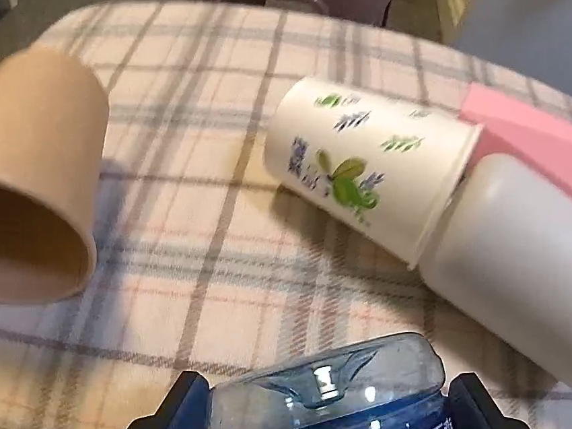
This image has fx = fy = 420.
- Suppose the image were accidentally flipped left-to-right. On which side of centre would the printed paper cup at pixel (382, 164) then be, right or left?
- Left
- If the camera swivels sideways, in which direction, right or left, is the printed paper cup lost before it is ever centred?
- Left
